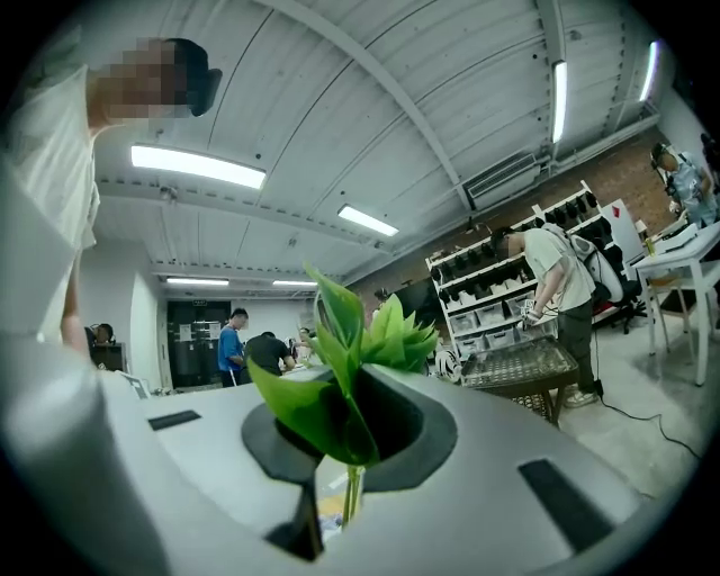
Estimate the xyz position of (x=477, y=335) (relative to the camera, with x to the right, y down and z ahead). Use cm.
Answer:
(189.7, 83.0, 229.4)

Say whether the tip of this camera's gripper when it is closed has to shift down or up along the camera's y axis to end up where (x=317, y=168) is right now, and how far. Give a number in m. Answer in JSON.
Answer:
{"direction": "up", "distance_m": 1.397}

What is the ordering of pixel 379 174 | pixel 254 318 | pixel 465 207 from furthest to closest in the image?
pixel 254 318 > pixel 465 207 > pixel 379 174

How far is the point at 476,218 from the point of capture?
2.794 meters

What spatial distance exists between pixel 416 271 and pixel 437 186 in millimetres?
1832

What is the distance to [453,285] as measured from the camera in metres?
2.602

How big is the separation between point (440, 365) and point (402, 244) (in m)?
2.757

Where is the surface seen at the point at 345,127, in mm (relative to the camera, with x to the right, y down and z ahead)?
(-114, -1549, 1334)

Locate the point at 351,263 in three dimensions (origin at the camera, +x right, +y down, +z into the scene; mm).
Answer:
(-164, -539, 4640)

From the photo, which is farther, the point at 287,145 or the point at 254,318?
the point at 254,318

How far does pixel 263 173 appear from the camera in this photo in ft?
4.041

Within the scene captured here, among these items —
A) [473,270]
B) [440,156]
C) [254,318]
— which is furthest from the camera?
[254,318]

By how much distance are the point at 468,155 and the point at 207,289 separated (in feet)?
19.946

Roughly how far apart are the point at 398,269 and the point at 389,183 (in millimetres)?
2159

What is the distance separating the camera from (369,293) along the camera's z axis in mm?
4569

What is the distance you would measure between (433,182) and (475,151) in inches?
31.05

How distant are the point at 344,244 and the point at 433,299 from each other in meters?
2.145

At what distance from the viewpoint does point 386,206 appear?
269.1cm

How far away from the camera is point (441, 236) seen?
3319mm

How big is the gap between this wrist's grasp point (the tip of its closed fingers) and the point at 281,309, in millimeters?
5560

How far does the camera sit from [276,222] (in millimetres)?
2178

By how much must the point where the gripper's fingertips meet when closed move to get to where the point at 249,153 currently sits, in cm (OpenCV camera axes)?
(-108.6, -136.5, 118.2)

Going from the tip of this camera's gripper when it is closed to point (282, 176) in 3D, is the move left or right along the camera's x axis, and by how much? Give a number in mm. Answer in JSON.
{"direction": "left", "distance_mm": 864}

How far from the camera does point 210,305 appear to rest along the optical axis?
12.936 ft

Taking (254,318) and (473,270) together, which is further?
(254,318)

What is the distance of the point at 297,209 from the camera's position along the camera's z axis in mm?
2298

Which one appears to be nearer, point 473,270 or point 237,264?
point 473,270
